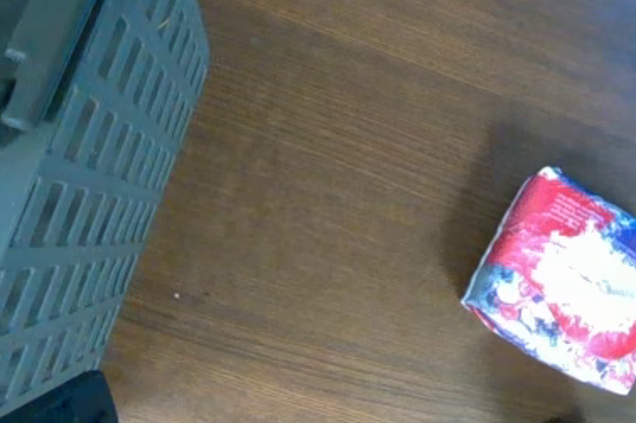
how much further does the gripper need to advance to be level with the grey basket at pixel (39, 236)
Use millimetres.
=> 110
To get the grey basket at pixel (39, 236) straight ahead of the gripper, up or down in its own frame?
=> down
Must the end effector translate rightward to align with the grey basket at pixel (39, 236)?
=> no
